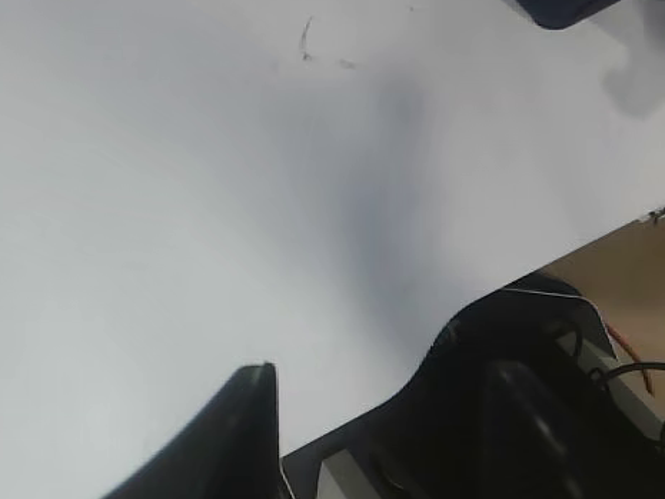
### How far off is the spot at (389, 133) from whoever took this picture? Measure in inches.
14.4 inches.

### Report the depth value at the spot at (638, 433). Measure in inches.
29.9 inches.

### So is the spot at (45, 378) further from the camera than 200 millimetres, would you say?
Yes.

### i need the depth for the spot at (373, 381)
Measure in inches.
14.8 inches.

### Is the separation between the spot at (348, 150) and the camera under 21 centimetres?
No.

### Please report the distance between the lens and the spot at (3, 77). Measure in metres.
0.339 metres.

